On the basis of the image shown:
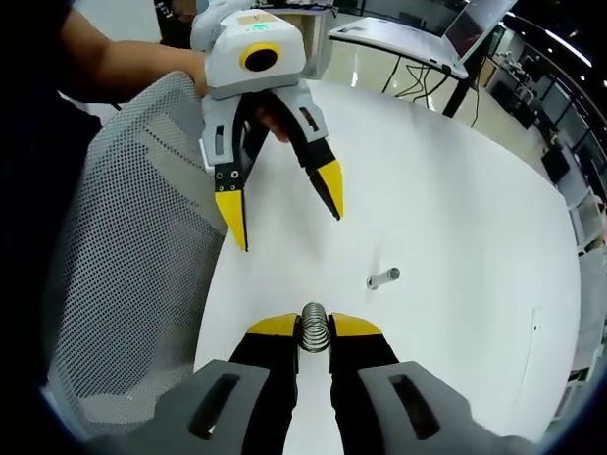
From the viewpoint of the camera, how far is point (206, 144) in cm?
13.9

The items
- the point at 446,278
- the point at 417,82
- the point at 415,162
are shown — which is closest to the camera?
the point at 446,278

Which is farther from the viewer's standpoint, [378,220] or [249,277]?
[378,220]

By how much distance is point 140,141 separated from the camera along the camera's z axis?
0.478ft

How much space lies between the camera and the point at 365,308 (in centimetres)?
20.7

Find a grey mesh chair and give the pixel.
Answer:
(133, 239)

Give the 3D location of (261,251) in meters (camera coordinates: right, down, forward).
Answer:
(-0.048, 0.027, 0.231)

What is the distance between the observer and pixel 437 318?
199 mm

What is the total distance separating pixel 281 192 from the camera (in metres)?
0.263

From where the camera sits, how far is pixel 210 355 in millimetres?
180

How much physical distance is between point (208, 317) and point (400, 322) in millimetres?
215

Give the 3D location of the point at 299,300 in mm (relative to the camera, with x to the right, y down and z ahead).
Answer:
(-4, 77, 210)

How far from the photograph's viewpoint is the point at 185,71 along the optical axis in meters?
0.153

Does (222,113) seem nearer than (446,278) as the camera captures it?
Yes

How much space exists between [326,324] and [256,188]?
204 millimetres

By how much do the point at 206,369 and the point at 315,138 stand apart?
0.167m

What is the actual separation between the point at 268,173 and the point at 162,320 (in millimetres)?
235

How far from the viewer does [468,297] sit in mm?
207
